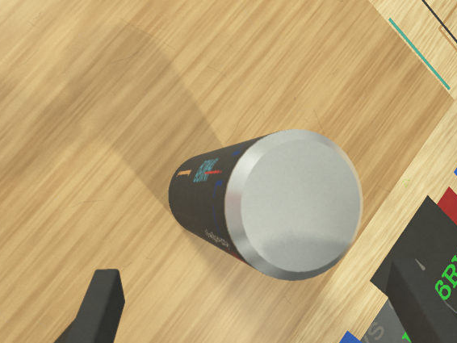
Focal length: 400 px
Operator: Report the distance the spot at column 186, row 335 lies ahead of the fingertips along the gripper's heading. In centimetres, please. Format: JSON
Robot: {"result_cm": 7.3}
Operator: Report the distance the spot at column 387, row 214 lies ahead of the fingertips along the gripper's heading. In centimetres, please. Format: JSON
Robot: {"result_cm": 14.6}
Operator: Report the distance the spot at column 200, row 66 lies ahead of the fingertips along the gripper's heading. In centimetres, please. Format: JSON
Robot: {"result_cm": 15.5}
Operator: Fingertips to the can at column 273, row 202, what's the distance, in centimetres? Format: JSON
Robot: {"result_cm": 3.3}
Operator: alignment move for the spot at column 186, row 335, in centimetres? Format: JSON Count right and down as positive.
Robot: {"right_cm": -3.7, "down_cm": 10.8}
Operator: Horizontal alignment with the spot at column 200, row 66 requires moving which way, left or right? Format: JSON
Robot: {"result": "left"}
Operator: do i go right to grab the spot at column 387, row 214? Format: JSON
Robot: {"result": true}
